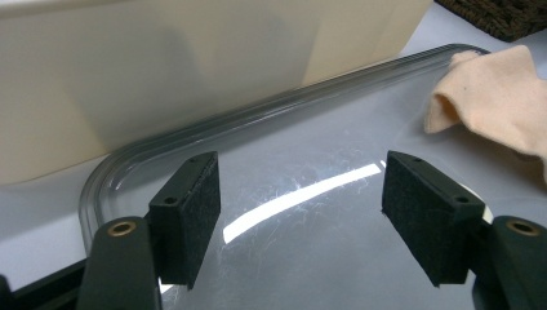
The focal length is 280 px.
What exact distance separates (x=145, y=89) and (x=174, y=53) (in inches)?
0.81

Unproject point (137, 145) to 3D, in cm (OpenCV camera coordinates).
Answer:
(-6.7, -0.5, 13.8)

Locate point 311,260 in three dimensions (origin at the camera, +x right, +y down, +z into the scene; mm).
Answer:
(16, 45, 120)

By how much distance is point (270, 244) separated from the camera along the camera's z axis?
0.399ft

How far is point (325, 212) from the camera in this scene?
133mm

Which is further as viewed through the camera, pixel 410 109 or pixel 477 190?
pixel 410 109

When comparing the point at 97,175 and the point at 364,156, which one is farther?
the point at 364,156

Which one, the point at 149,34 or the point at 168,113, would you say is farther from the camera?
the point at 168,113

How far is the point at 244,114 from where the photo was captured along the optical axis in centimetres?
15.9

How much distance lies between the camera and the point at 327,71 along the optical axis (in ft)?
0.585

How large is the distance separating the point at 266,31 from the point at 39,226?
0.419ft

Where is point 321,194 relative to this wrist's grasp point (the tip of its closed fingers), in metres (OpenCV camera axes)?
(0.014, 0.012, 0.026)

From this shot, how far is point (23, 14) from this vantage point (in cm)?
7.7

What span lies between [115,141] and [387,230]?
0.134 meters

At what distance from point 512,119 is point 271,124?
0.441ft

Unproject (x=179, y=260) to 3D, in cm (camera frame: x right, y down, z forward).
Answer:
(-2.2, 2.4, 6.5)

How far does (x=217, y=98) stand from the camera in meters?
0.145

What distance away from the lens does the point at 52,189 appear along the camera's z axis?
0.408 ft

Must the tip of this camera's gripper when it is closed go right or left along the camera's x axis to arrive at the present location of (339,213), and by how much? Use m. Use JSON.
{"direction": "right", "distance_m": 0.022}

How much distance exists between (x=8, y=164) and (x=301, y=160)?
127mm

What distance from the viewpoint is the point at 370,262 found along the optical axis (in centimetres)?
12.2

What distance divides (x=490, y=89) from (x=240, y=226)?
0.530 feet

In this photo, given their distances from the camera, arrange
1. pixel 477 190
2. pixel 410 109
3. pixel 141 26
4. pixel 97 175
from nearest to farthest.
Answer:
pixel 141 26, pixel 97 175, pixel 477 190, pixel 410 109

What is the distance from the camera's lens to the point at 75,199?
12.2cm

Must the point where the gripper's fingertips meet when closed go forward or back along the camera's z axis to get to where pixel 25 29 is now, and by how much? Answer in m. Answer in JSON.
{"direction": "back", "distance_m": 0.034}

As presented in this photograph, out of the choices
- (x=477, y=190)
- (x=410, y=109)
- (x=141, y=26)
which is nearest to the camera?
(x=141, y=26)

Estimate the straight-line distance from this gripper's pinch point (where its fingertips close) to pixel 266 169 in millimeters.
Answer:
33
